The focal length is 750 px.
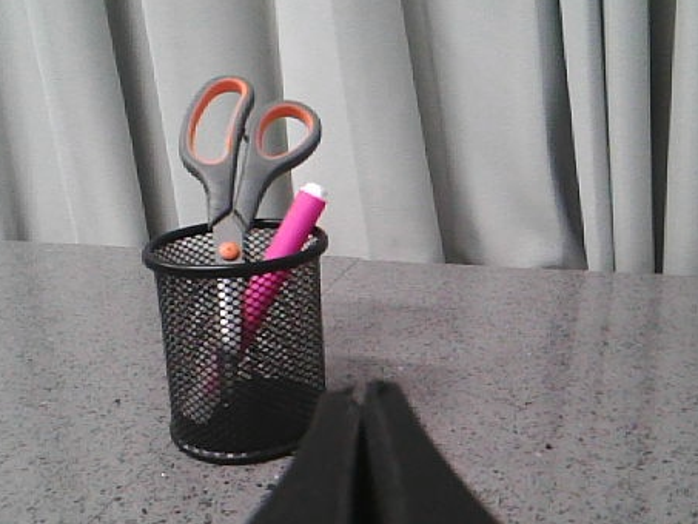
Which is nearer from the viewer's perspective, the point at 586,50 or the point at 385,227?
the point at 586,50

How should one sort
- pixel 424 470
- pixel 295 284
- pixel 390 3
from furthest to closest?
pixel 390 3 > pixel 295 284 > pixel 424 470

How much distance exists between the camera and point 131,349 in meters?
0.503

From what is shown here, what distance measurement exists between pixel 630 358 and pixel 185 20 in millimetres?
447

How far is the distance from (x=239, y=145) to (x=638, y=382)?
258 millimetres

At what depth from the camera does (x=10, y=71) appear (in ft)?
2.490

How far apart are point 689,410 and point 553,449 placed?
8.0 cm

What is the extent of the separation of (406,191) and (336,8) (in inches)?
6.20

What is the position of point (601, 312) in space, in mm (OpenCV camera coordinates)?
(171, 34, 511)

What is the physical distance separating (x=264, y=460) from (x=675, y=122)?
0.390 m

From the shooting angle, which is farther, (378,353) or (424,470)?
(378,353)

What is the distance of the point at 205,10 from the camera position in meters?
0.639

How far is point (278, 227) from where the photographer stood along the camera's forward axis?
0.415 m

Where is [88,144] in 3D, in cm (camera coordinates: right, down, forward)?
(-24.1, -10.9, 70.3)

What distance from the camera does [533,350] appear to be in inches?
18.16

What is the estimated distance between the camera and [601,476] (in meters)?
0.335

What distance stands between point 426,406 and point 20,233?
56.7 centimetres

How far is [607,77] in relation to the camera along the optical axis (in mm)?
552

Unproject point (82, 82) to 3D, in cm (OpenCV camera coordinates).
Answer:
(-24.0, -16.2, 68.5)

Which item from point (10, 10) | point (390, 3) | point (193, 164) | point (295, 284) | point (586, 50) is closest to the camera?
point (295, 284)

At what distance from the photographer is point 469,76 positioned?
0.606m

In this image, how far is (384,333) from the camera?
503 millimetres
